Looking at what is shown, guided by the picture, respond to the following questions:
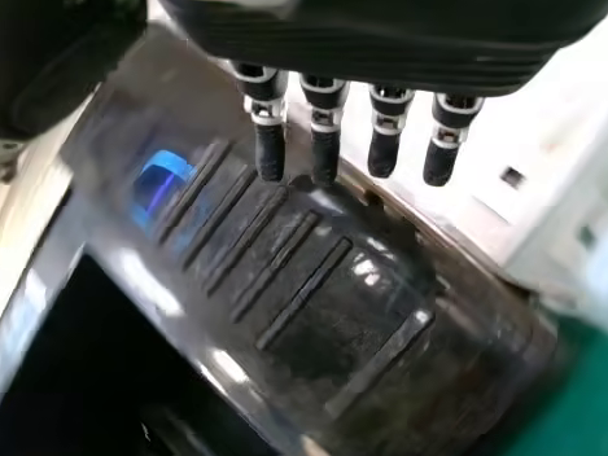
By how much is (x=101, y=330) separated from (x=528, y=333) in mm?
286

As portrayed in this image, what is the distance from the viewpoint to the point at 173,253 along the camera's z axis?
0.234 metres

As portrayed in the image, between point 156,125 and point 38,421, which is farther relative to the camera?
point 38,421

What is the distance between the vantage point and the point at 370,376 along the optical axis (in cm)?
19.7

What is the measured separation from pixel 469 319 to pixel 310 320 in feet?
0.223

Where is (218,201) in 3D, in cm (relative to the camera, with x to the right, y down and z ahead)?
(-4.1, -1.2, 22.4)

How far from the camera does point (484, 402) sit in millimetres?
181

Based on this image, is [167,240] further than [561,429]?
Yes

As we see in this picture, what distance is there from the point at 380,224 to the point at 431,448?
10.0cm

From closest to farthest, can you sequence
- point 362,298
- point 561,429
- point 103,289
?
point 561,429
point 362,298
point 103,289

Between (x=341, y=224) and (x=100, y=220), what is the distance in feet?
0.462

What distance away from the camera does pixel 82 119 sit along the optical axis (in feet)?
0.846

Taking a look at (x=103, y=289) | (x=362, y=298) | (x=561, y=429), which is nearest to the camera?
(x=561, y=429)

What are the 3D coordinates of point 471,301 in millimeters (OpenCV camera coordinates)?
(67, 31, 185)

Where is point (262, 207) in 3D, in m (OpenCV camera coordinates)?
(-0.019, -0.009, 0.215)

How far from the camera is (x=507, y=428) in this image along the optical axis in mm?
178

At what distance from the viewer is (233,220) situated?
0.724 ft

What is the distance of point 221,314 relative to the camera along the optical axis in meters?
0.224

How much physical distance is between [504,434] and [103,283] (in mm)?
249

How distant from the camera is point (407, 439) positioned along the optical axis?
0.627 feet

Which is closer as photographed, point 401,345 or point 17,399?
point 401,345

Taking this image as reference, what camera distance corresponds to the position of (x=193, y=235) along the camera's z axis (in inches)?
9.01

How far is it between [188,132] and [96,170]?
6.6 cm
